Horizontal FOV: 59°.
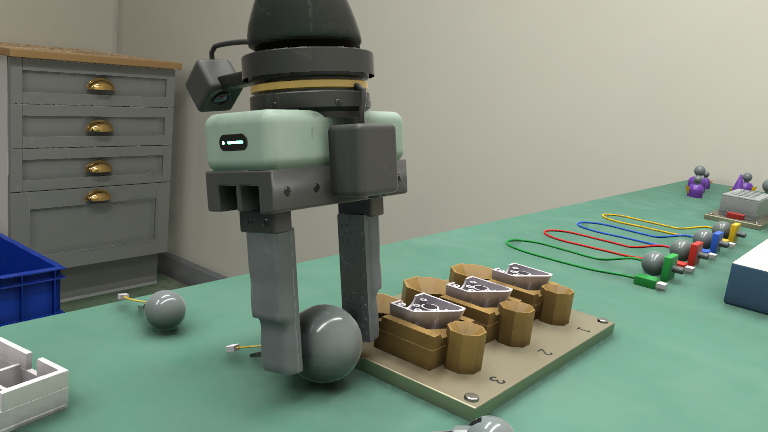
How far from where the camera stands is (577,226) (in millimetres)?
888

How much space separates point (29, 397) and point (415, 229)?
180.1 cm

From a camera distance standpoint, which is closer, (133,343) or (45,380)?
(45,380)

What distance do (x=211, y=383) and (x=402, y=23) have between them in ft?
5.935

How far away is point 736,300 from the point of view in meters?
0.612

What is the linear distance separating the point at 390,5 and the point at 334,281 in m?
1.657

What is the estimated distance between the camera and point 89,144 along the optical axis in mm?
2388

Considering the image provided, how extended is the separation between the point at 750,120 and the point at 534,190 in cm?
53.9

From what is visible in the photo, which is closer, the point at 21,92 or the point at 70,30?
the point at 21,92

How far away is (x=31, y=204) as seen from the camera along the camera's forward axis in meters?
2.276

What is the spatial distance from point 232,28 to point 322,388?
233.9 cm

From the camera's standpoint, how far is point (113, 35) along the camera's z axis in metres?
2.975

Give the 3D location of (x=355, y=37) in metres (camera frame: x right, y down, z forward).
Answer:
(-0.014, -0.090, 0.346)

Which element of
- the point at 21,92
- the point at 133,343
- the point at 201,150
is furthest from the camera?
the point at 201,150

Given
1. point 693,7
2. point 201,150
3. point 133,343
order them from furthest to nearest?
1. point 201,150
2. point 693,7
3. point 133,343

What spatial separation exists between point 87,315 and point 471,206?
1587 millimetres

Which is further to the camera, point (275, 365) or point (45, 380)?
point (275, 365)

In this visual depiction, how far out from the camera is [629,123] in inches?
65.25

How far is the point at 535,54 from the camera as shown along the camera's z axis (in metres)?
1.790

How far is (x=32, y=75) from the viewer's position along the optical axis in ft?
7.202

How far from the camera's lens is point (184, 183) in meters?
2.793

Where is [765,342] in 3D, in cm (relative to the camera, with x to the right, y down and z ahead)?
(29.5, 9.8, 53.0)

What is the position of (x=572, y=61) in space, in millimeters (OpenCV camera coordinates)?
(476, -390, 1730)
